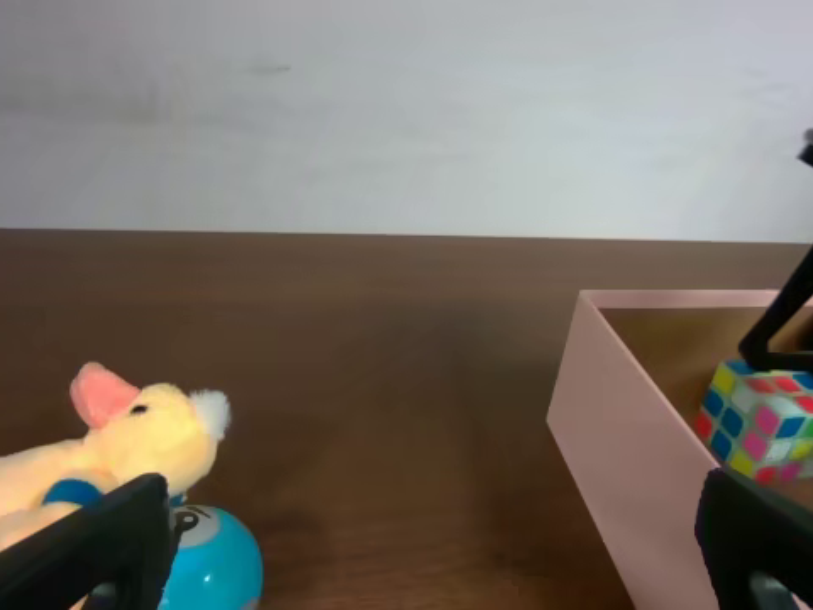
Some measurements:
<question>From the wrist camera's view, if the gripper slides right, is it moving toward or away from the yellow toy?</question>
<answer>away from</answer>
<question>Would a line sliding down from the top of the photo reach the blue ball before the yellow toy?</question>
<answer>no</answer>
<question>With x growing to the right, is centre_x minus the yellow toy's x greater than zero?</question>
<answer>yes</answer>
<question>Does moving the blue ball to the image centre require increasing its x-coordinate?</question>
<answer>yes</answer>
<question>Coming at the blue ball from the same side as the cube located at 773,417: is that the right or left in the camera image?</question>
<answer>right</answer>
